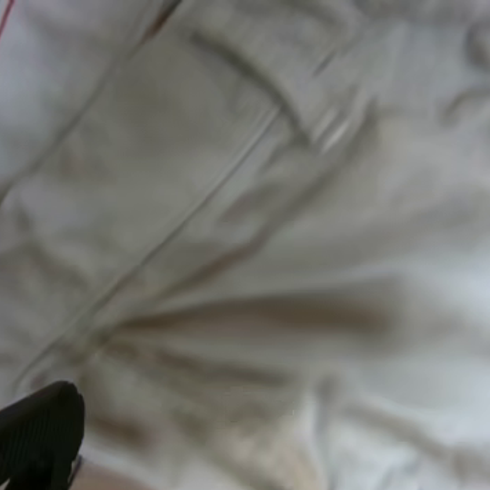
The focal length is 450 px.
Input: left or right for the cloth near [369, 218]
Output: right
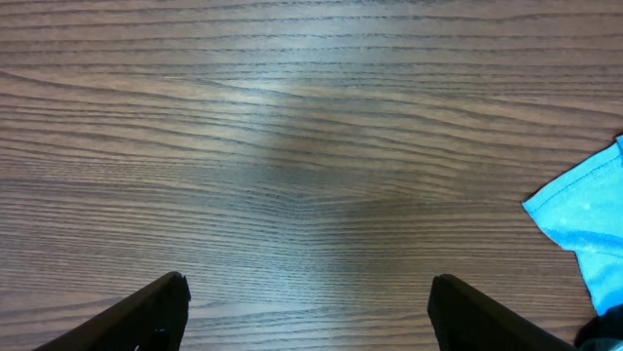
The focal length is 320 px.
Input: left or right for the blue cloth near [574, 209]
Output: right
